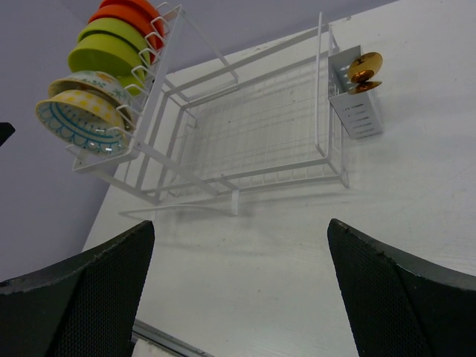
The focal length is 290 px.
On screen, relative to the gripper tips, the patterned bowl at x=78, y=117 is higher.
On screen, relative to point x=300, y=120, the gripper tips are lower.
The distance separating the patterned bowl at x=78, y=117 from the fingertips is 37.8 cm.
